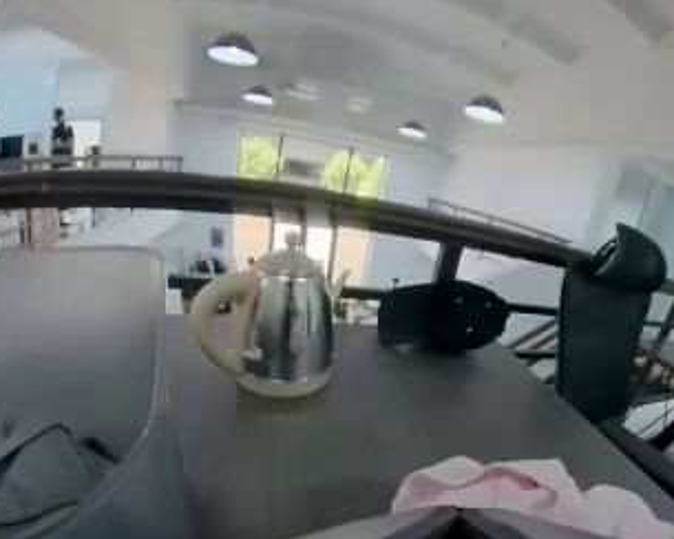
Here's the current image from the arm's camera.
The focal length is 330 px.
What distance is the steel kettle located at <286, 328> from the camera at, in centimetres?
46.9
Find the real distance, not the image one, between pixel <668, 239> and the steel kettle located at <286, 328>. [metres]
5.960
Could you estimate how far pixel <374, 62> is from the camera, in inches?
226.0
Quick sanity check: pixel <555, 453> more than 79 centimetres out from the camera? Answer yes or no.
no
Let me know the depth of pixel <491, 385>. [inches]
21.5
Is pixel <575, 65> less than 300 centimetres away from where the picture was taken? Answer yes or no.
no
